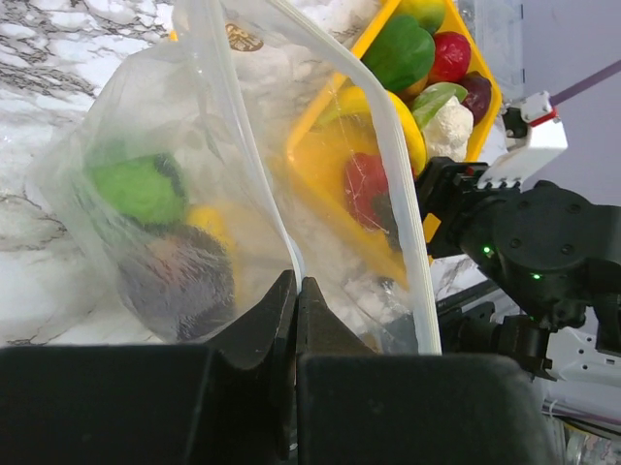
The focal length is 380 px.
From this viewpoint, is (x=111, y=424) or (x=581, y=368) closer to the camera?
(x=111, y=424)

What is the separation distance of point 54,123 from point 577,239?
1.246 feet

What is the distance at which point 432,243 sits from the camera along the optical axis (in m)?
0.356

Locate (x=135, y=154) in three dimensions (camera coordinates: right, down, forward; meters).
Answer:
(-0.099, -0.046, 0.211)

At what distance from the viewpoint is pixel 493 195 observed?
1.064 ft

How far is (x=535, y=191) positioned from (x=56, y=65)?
1.210 ft

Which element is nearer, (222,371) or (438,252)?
(222,371)

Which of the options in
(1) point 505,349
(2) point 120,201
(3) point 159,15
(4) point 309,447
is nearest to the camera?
(4) point 309,447

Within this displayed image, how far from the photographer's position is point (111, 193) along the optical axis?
0.694 ft

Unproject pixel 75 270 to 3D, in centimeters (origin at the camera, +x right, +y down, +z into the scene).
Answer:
(-19.3, 2.7, 30.6)

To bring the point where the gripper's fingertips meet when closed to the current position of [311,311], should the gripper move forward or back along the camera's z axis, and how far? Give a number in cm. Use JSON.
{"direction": "back", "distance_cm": 4.6}

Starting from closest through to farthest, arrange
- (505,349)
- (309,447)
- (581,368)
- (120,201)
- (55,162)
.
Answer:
(309,447) < (120,201) < (55,162) < (581,368) < (505,349)

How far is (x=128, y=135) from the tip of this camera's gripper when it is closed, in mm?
140

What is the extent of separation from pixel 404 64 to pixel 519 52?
0.394 metres

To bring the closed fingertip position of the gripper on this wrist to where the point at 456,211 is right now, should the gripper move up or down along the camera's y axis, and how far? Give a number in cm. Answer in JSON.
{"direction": "up", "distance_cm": 4.1}

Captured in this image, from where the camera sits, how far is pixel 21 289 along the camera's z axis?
285 millimetres

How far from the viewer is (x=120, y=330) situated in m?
0.325

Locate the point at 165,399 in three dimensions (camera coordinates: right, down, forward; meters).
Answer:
(-0.012, 0.013, 0.031)

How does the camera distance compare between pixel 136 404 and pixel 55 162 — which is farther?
pixel 55 162

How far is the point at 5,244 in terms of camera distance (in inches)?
11.02

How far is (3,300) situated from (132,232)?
0.155 m

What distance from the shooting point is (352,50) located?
0.412 metres

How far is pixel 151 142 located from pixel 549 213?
23.9cm

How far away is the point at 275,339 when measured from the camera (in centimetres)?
8.4

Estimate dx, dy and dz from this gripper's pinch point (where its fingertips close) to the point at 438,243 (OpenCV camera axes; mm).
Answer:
(122, -13, 201)

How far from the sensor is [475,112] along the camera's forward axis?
0.550m

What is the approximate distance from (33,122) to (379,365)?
0.355 m
